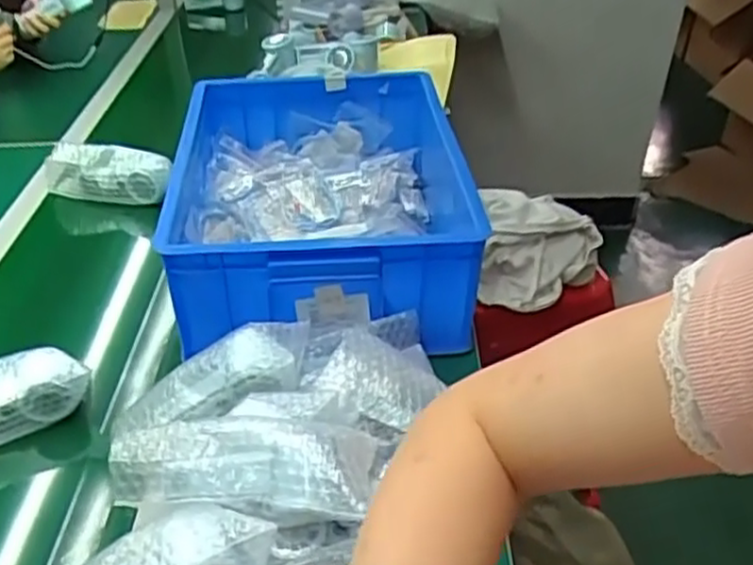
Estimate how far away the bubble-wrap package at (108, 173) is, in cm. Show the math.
Opposite edges: (45, 166), (168, 179)
Actual size ≈ 19.4 cm
Size in the image = sqrt((168 - 45)^2 + (179 - 166)^2) = 124 px
Focal length ≈ 750 px
Depth = focal length * actual size / size in the image = 750 * 19.4 / 124 = 117.3 cm
